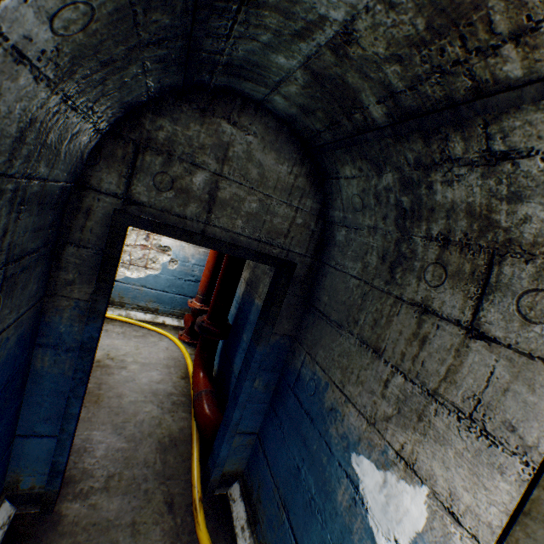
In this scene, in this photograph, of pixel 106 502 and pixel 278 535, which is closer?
pixel 278 535

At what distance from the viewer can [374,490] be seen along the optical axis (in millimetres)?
1314

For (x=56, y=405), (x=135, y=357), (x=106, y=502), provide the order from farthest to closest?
1. (x=135, y=357)
2. (x=106, y=502)
3. (x=56, y=405)

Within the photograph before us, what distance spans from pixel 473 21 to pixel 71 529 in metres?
3.30

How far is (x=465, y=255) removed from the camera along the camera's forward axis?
1.12m

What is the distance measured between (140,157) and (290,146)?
945 mm

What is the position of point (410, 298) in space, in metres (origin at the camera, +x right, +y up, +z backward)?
(0.70, -0.13, -1.37)

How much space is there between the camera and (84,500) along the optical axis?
2.06 metres

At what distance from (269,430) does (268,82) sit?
2.45m

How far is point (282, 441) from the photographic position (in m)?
2.06

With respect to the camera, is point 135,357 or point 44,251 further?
point 135,357

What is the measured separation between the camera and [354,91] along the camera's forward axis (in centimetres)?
116

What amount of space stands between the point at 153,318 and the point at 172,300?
464mm

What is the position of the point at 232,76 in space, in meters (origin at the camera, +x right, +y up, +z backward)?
(-0.20, 1.00, -1.39)

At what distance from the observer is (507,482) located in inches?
35.9

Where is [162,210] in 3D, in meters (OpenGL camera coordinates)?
(-0.67, 0.38, -1.68)

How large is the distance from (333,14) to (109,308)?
5.23 m

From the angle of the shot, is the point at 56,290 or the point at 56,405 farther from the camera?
the point at 56,405

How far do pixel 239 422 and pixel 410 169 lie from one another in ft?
7.28

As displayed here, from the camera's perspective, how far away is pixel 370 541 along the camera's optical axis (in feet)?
4.17

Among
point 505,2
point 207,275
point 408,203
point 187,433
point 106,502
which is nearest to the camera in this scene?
point 505,2

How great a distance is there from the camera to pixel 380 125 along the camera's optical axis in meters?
1.22

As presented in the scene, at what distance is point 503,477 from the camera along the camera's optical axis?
0.92 meters
